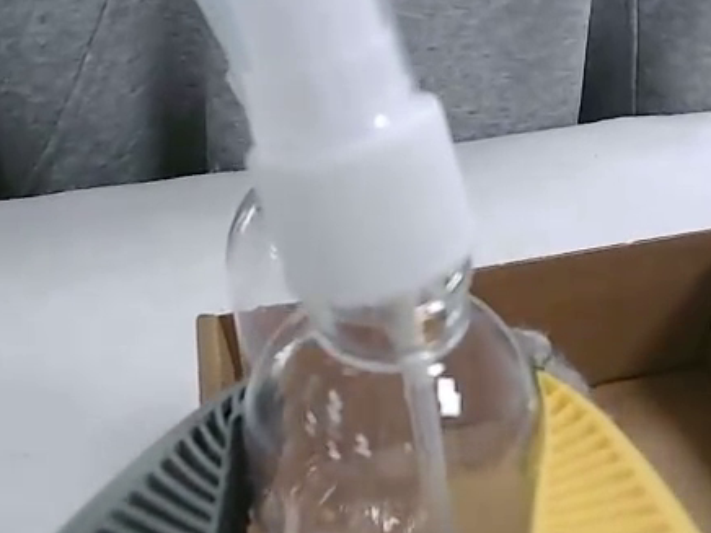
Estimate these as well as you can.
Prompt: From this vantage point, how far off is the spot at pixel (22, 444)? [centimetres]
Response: 26.5 centimetres

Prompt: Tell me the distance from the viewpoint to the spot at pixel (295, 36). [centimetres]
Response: 8.3 centimetres

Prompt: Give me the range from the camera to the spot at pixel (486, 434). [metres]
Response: 0.108 metres

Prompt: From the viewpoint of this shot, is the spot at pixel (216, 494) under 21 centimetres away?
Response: Yep

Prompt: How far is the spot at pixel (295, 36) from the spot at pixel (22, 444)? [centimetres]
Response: 23.1 centimetres

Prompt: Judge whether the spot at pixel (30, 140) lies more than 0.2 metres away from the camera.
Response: Yep

